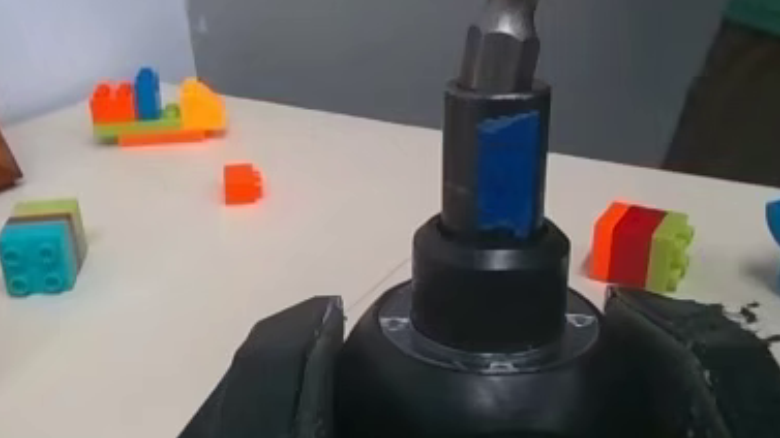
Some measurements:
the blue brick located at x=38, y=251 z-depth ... 396 millimeters.
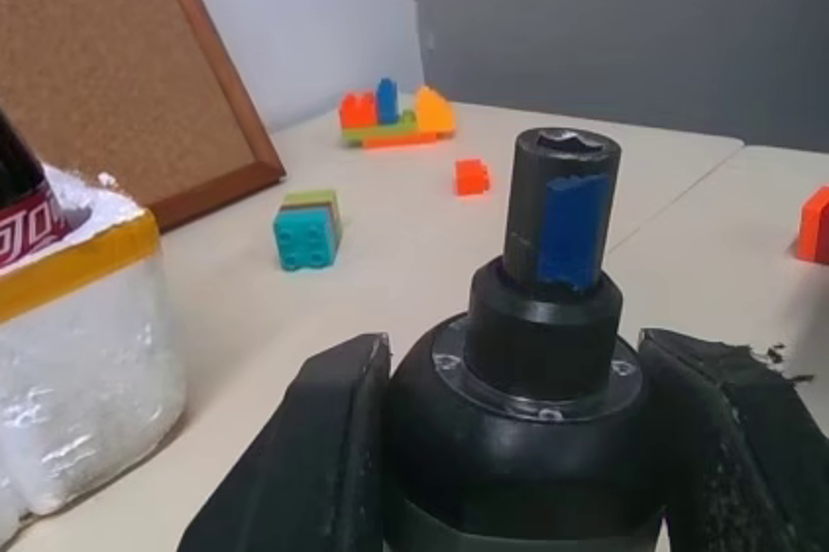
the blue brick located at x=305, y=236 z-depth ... 459 millimeters.
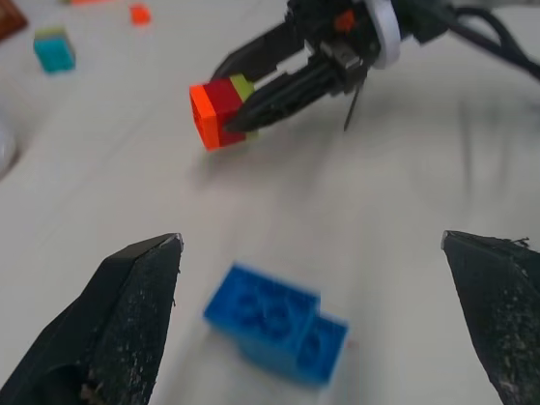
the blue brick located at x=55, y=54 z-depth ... 407 millimeters.
